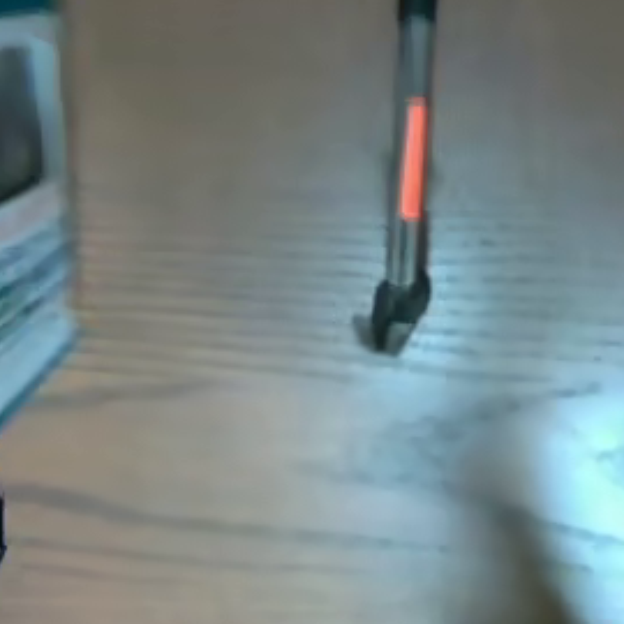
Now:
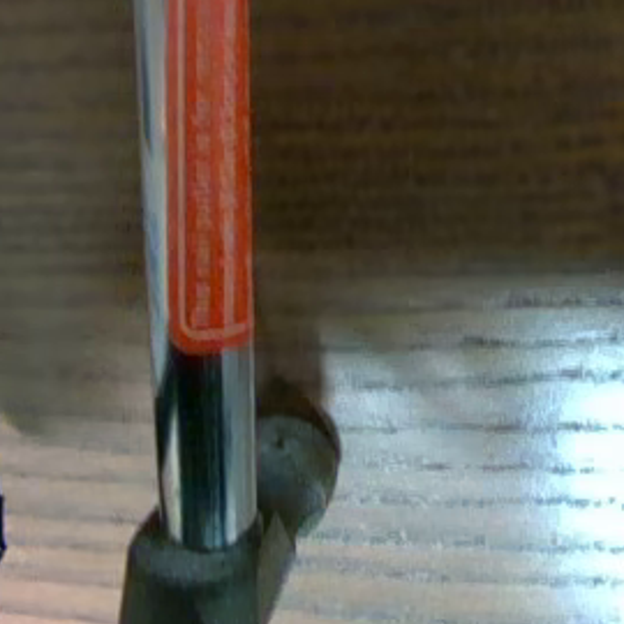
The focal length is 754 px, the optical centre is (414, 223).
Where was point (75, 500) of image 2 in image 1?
[309, 317]
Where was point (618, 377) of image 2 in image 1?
[537, 260]
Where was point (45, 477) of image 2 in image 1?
[298, 306]
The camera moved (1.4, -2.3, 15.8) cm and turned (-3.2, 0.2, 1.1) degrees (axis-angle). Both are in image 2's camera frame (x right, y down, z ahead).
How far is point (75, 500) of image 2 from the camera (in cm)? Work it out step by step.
Match in image 1: (309, 317)
Lens distortion: small
Without the rotation = (309, 317) rotated by (3.2, -0.2, -1.1) degrees = (308, 277)
Parallax in x = 308 - 75 = 233 px
Pixels from centre = 308 - 414 = -106 px
Depth = (focal length * move right - pixels from centre * move ahead) / parallax = (754 * 1.4 - (-106) * 15.8) / 233 = (1055.6 - (-1674.8)) / 233 = 2730.4 / 233 = 11.7 cm
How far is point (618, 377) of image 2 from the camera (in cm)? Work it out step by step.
Match in image 1: (537, 260)
Lens distortion: small
Without the rotation = (537, 260) rotated by (3.2, -0.2, -1.1) degrees = (534, 216)
Parallax in y = 216 - 377 = -161 px
Pixels from centre = 216 - 223 = -7 px
Depth = (focal length * move down - pixels from centre * move ahead) / parallax = (754 * (-2.3) - (-7) * 15.8) / (-161) = (-1734.2 - (-110.6)) / (-161) = -1623.6 / (-161) = 10.1 cm
